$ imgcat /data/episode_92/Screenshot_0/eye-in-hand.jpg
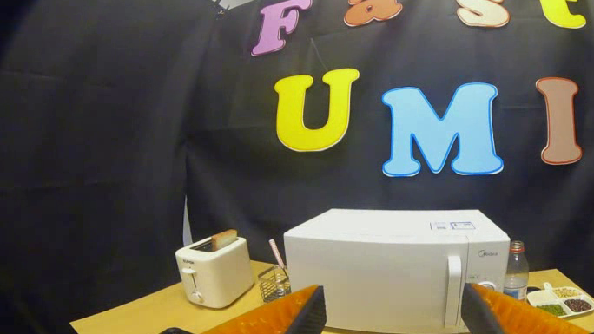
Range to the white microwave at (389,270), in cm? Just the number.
42.1

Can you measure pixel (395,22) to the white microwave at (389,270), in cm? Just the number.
89.8

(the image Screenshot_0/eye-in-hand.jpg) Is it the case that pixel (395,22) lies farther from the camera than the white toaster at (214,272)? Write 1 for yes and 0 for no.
1

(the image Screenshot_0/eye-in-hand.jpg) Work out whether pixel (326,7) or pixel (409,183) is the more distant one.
pixel (326,7)

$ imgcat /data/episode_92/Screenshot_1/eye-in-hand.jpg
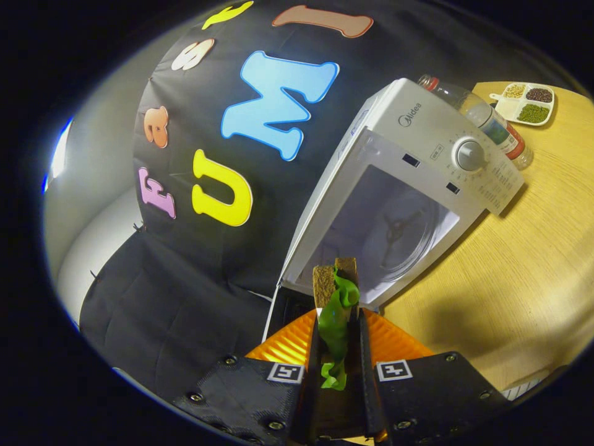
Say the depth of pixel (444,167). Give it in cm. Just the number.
16.4

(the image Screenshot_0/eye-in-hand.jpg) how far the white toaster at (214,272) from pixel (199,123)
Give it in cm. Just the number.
75.3

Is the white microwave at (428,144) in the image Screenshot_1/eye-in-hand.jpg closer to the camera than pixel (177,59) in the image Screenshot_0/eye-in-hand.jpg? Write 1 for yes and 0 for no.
1

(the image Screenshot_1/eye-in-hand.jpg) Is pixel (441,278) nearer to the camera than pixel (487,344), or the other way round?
pixel (487,344)

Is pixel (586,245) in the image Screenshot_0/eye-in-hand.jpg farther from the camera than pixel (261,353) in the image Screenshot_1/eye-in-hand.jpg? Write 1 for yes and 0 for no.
1

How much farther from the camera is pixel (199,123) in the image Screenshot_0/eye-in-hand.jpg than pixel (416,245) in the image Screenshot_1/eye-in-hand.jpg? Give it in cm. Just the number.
86.7

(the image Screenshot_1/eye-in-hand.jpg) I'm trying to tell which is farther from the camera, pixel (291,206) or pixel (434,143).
pixel (291,206)

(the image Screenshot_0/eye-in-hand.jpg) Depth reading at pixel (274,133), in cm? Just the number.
99.3

